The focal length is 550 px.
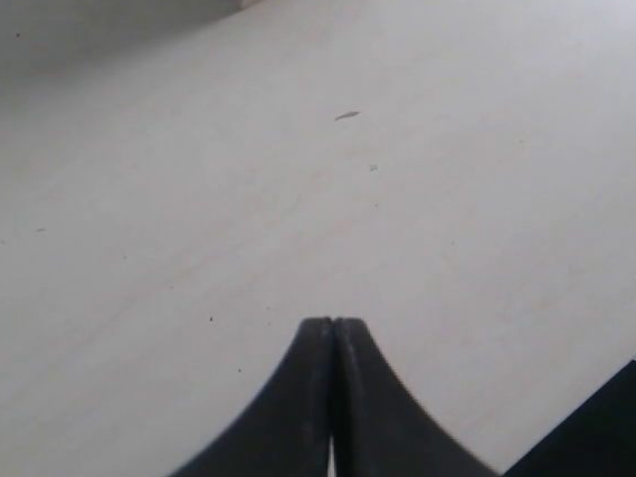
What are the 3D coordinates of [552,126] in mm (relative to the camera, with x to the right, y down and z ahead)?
(139, -66, 321)

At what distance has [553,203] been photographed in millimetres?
320

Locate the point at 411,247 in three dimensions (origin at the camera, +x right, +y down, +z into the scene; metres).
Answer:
(0.052, 0.005, 0.302)

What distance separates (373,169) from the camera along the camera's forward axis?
299mm

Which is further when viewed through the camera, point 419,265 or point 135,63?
point 419,265

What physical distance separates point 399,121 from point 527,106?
0.261 feet

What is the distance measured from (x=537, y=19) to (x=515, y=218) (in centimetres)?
12.0

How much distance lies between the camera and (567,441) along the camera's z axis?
317mm

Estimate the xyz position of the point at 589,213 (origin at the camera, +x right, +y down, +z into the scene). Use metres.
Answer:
(0.161, -0.015, 0.324)

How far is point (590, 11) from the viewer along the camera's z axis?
0.33m

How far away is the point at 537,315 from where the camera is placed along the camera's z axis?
0.32m

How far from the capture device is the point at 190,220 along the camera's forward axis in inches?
11.00

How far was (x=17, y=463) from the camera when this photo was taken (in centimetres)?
26.2

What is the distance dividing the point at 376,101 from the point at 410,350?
0.451 feet

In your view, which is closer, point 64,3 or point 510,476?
point 64,3

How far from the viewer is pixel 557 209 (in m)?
0.32

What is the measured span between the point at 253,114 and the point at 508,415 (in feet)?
0.71

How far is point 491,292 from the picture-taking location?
31.0 cm

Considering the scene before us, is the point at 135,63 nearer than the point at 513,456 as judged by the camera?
Yes

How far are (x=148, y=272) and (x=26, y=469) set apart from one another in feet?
0.34

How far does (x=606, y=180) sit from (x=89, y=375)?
303 mm
